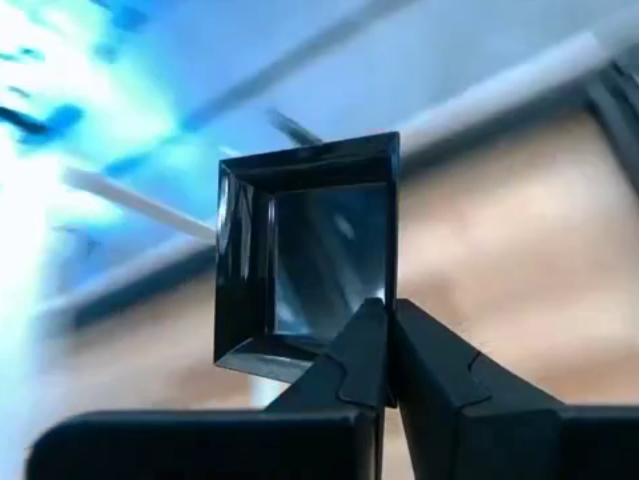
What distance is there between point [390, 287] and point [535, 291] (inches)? 5.2 in
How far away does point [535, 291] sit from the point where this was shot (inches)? 7.9 in
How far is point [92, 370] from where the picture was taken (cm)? 38.7 cm
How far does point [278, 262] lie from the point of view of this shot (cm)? 14.1 cm
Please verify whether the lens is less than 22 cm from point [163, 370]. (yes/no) no
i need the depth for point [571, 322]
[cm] 19.0 cm
